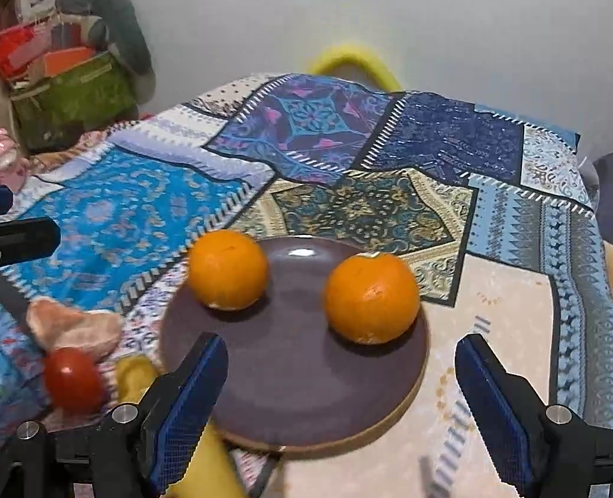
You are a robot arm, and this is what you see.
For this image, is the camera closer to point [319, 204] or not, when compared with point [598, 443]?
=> No.
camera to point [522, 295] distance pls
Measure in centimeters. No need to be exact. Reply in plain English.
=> Point [522, 295] lies at roughly 28 cm from the camera.
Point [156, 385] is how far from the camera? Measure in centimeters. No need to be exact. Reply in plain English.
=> Along the camera's viewing axis, point [156, 385] is 9 cm out.
